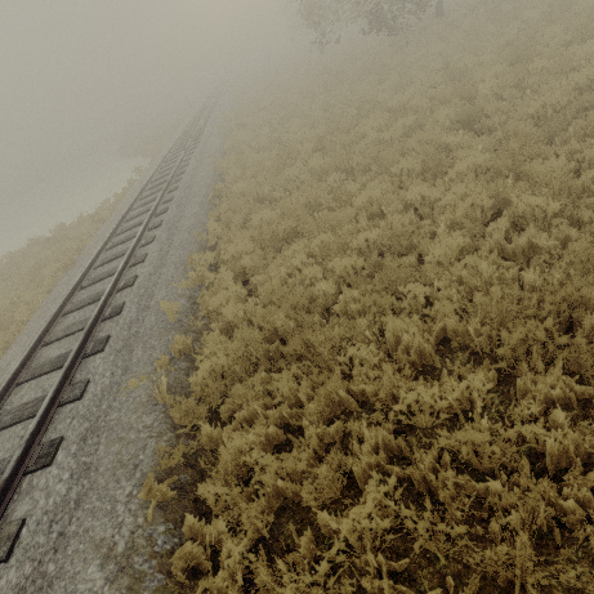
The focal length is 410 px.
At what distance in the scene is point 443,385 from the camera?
4.27 meters

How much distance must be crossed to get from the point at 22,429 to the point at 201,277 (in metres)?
4.22

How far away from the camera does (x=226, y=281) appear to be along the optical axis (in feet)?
26.6

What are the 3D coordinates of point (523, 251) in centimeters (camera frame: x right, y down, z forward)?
(301, -58, 587)

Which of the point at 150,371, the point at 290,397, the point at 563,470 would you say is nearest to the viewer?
the point at 563,470

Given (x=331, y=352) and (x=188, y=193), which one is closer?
(x=331, y=352)

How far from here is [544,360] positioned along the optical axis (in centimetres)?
455

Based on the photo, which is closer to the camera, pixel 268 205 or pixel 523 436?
pixel 523 436

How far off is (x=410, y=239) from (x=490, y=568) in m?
5.07

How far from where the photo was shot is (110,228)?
49.4ft

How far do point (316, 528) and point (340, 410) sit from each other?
55.9 inches

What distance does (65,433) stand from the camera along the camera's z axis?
5546 mm

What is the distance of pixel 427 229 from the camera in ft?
23.6

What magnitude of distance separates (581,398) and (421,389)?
1451mm

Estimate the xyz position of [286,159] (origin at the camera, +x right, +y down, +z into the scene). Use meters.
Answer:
(-0.41, -4.54, 14.09)

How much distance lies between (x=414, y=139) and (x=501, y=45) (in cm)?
736

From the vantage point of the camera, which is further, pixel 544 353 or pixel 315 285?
pixel 315 285

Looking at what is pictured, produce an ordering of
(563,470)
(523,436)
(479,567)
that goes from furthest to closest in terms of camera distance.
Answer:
(523,436)
(563,470)
(479,567)

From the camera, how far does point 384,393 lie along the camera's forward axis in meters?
4.48

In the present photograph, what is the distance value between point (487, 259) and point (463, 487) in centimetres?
338
